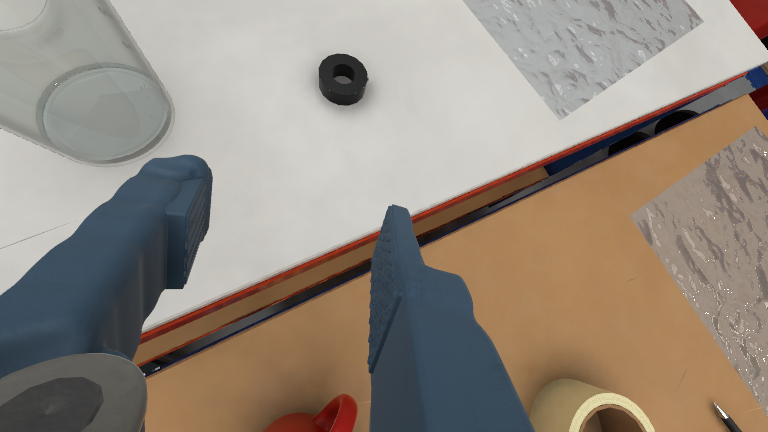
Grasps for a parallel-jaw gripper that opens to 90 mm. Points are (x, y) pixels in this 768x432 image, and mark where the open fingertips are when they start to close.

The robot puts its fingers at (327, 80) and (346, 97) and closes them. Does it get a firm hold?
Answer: No

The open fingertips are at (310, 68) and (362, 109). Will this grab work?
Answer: Yes

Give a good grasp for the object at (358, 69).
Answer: [[309, 77], [375, 88]]

